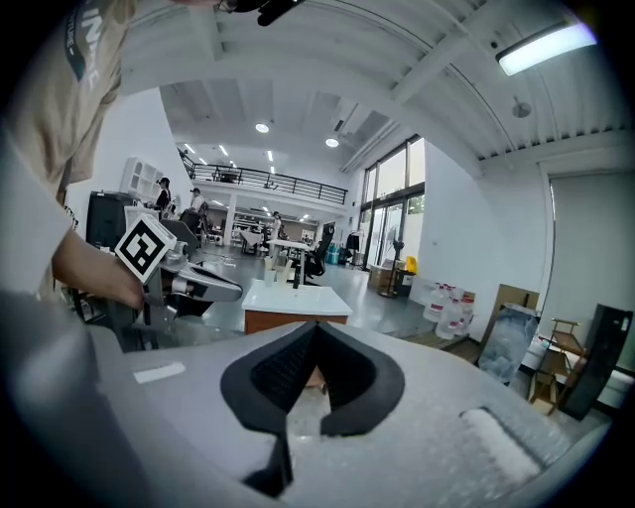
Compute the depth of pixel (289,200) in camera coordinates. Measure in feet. 20.3ft
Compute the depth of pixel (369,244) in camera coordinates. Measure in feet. 17.0ft
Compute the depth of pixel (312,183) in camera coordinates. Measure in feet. 21.1ft
